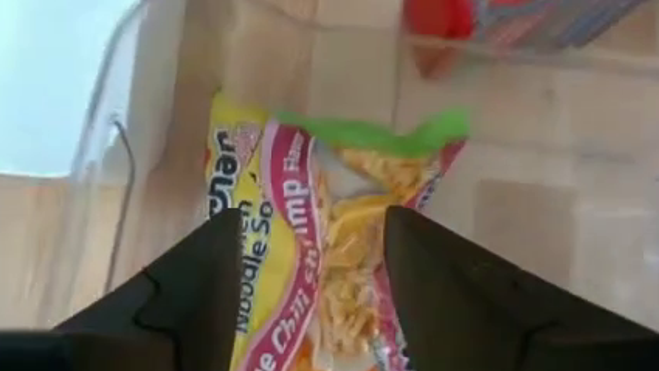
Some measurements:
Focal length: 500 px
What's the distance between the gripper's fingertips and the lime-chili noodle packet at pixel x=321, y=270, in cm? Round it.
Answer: The lime-chili noodle packet at pixel x=321, y=270 is located 8 centimeters from the end effector's fingertips.
